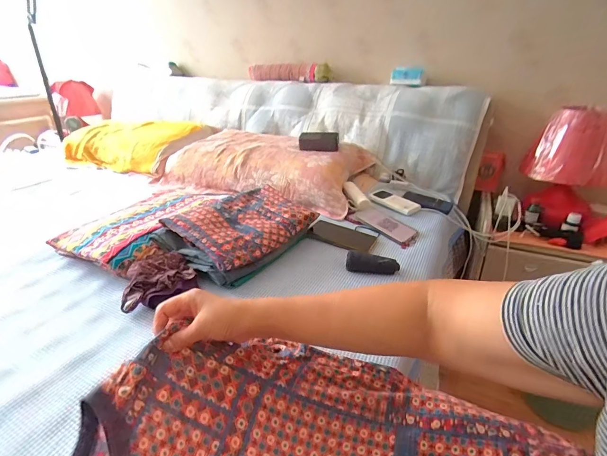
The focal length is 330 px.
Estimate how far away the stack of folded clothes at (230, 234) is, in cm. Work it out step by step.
Edge pixels: (161, 223), (318, 214)
Actual size: about 36.3 cm
Apparent size = sqrt((318 - 161)^2 + (223 - 214)^2) = 157 px
Depth = focal length * actual size / apparent size = 330 * 36.3 / 157 = 76.3 cm
